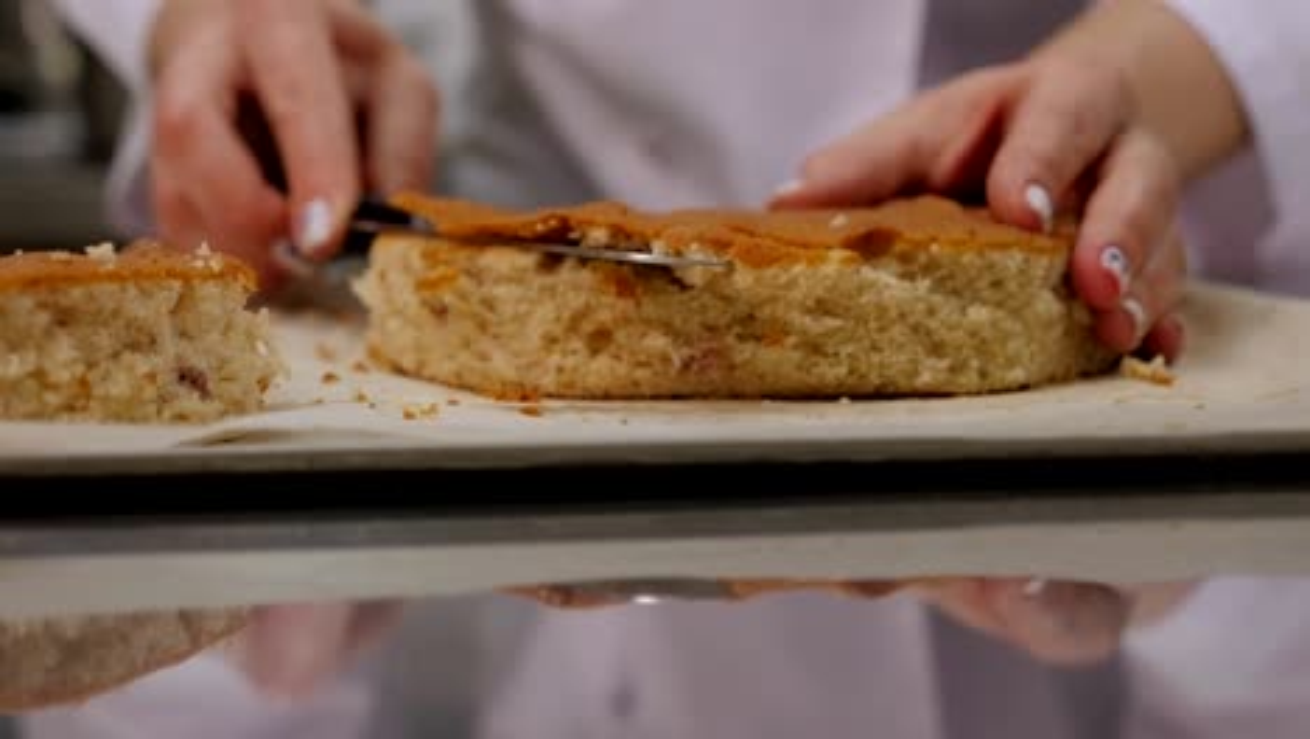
Find the distance between the round sponge cake at <729, 317> and the camera.
=> 695 mm
Let me check the distance from the spot at pixel <1160, 440> to the round sponge cake at <729, 317>.
=> 123 mm
I want to know how far the spot at pixel <594, 4> is from the spot at pixel <967, 312>.
=> 261 mm
Which is closer: the spot at pixel <594, 4>, the spot at pixel <967, 312>?
=> the spot at pixel <967, 312>
Tell me the distance from the camera to the spot at pixel <1160, 440>.
=> 619 mm
How far is the spot at pixel <874, 278> from where the picture was taken?
=> 696 mm
